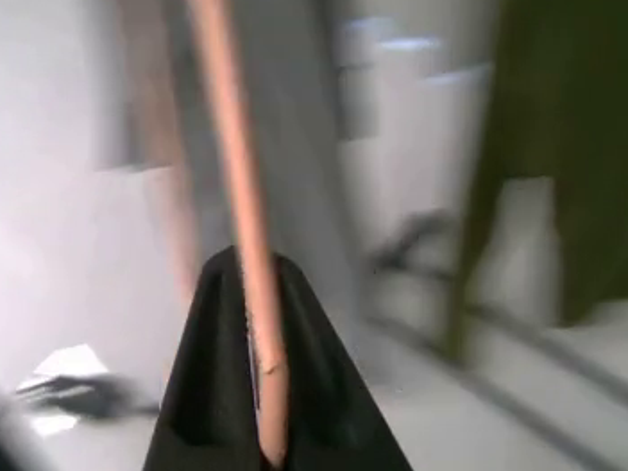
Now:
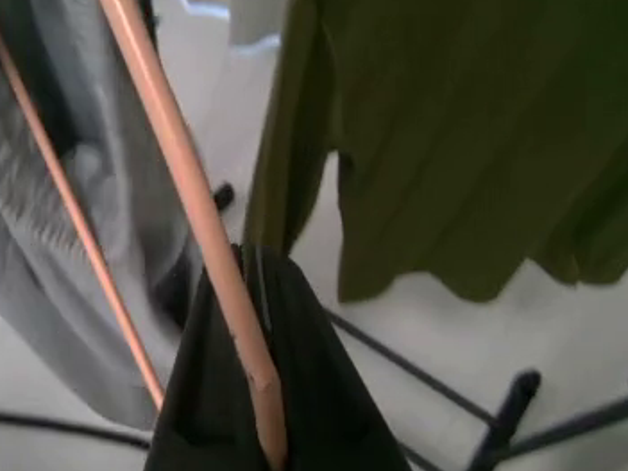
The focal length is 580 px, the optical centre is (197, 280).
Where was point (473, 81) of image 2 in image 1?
out of view
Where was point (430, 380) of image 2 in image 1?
out of view
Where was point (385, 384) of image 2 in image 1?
[612, 419]
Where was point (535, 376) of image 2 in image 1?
out of view
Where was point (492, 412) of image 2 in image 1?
out of view
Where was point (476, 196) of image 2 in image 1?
out of view
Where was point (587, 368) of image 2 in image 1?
out of view
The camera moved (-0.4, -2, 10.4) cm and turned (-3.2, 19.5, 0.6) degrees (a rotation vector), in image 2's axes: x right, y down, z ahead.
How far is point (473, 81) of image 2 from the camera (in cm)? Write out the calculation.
In image 1: out of view, so can't triangulate
Depth by eye ≈ 42.7 cm
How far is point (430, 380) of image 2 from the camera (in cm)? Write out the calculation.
In image 1: out of view, so can't triangulate
Depth by eye ≈ 110.4 cm
